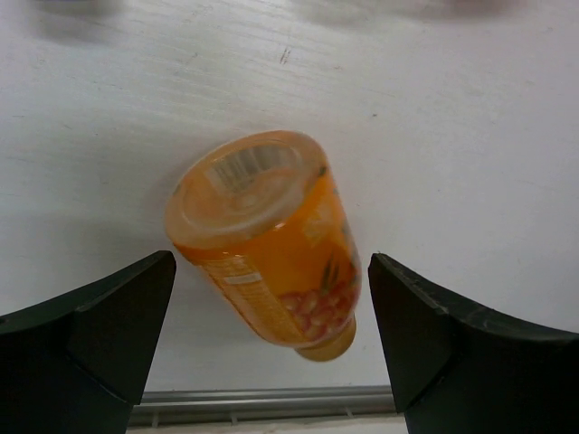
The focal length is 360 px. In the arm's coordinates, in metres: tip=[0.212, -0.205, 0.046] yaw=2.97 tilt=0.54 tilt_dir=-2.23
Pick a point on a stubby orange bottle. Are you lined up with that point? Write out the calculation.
Stubby orange bottle: at (263, 240)
Spot straight below the gripper: (269, 260)
Gap right in the picture ≈ -0.008 m
Gap up in the picture ≈ 0.023 m
Picture right, in the arm's axes = (cos(yaw), sin(yaw)) = (cos(2.97), sin(2.97)) = (-0.985, 0.171)
Picture up, in the arm's axes = (-sin(yaw), cos(yaw)) = (-0.171, -0.985)
Move = gap right × picture right + gap up × picture up = -0.008 × (-0.985, 0.171) + 0.023 × (-0.171, -0.985) = (0.004, -0.024) m
New position = tip + move = (0.212, -0.205) + (0.004, -0.024) = (0.216, -0.229) m
Length of the move = √(0.004² + (-0.024)²) = 0.024 m
Lined up (within 0.02 m)? 0.024 ≥ 0.02, so no
